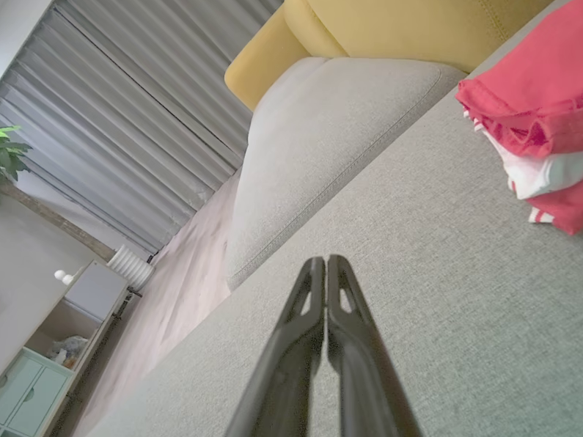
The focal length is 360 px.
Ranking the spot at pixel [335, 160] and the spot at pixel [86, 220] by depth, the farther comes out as the spot at pixel [86, 220].
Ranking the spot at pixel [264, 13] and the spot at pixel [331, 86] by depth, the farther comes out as the spot at pixel [264, 13].
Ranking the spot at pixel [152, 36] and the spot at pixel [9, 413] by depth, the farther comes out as the spot at pixel [152, 36].
